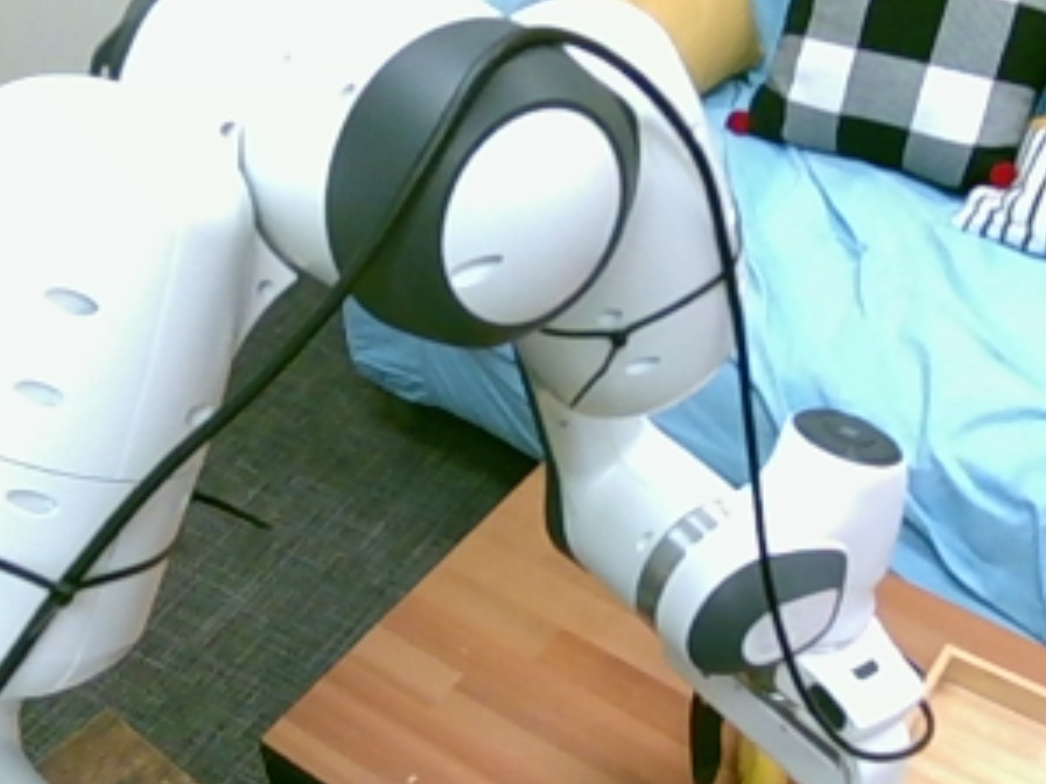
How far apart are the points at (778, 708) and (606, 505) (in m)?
0.21
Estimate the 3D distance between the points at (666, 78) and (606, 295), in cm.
8.8
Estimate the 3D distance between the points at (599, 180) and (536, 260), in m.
0.03
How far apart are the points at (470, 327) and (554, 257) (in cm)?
3.6
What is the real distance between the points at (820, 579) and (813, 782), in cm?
19.4
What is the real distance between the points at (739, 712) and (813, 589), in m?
0.20
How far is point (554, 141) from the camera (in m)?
0.43
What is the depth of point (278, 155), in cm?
46.4
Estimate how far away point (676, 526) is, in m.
0.79
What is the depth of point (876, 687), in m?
0.87
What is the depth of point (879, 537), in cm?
82.7
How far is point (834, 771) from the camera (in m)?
0.90
